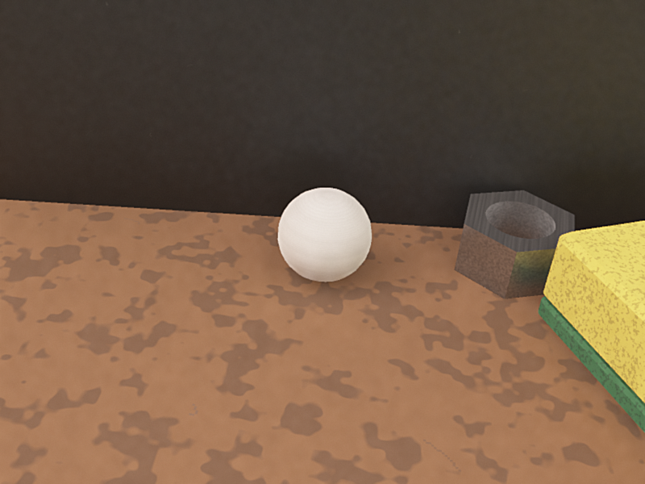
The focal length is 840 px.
camera to the nut at (506, 253) distance pls
Reply in plain English. 240 mm or so.
Looking at this photo, what's the depth of the ball at (324, 235)? Reply in plain English. I'd say 229 mm.
Guess how far the spot at (596, 221) is from the lens. Reply in plain English. It's about 277 mm away.
How much farther from the camera is the spot at (196, 138) than the spot at (577, 289)? Reply in plain English. 35 mm farther.
Depth reading at the spot at (52, 224)? Reply in plain English. Roughly 258 mm from the viewpoint.
Work out how far the spot at (21, 77) is from the camera's viewpoint. Reply in plain English. Roughly 245 mm from the viewpoint.
